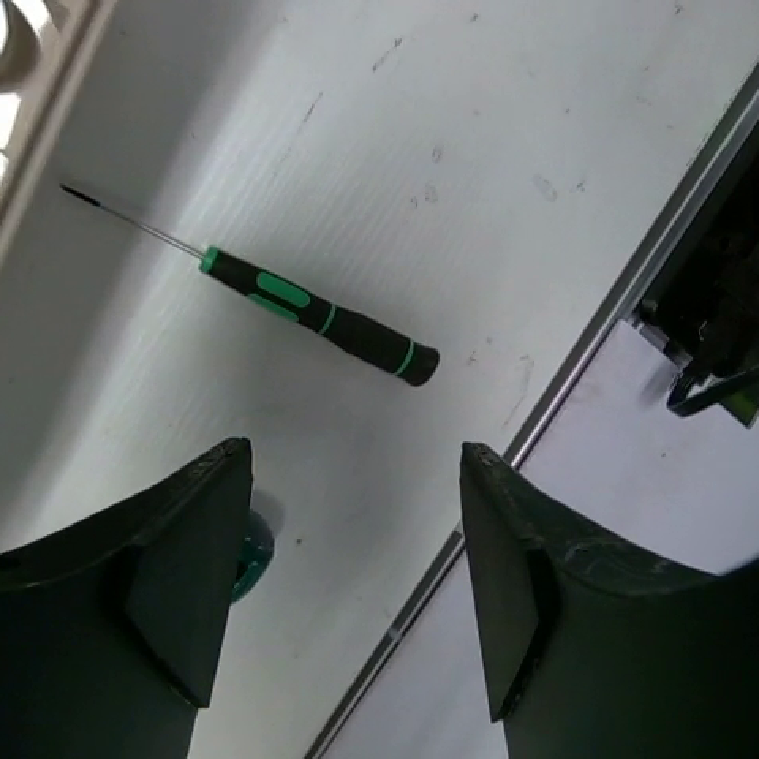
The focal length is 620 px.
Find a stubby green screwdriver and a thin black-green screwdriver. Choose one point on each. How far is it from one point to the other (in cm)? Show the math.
Stubby green screwdriver: at (255, 562), depth ≈ 23.4 cm
Thin black-green screwdriver: at (309, 317), depth ≈ 23.2 cm
Gap in the image plane ≈ 9.4 cm
Depth gap = 23.4 - 23.2 = 0.2 cm
Total distance = √(gap in the image plane² + depth gap²) = √(9.4² + 0.2²) = 9.4 cm
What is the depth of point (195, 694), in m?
0.107
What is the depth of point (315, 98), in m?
0.220
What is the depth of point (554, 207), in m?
0.265
